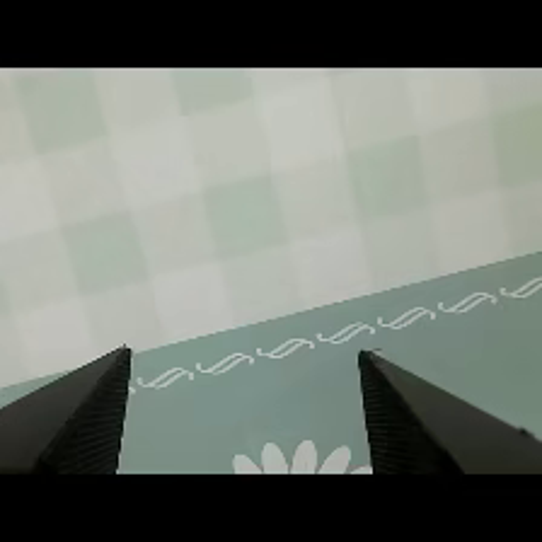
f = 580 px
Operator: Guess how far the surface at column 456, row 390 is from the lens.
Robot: About 32.6 centimetres.
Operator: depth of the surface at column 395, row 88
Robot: Approximately 29.8 centimetres.
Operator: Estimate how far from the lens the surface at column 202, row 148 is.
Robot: I'd say 30.2 centimetres.
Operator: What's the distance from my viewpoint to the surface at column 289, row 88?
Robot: About 29.7 centimetres from the camera.
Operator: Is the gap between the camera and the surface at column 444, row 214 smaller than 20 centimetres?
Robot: no
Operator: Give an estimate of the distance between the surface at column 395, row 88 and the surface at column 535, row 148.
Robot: Around 8.1 centimetres.
